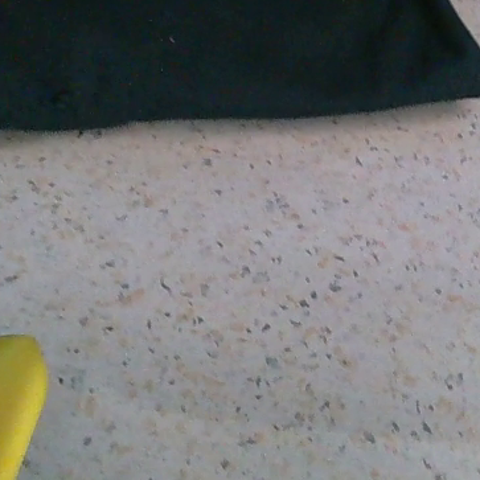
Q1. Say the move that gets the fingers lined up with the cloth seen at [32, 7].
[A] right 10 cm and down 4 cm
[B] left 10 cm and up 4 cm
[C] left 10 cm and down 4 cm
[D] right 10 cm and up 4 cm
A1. B

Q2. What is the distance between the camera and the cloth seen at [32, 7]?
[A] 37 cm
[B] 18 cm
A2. B

